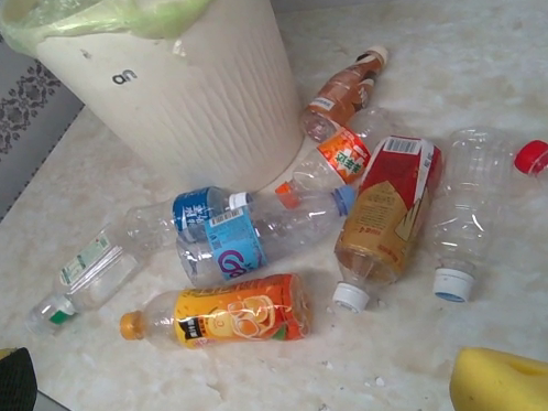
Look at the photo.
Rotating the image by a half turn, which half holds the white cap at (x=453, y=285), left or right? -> left
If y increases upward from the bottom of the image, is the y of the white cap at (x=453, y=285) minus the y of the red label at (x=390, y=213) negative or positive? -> negative
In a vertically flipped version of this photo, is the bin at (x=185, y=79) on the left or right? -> left
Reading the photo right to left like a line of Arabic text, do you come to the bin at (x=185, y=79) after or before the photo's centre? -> after
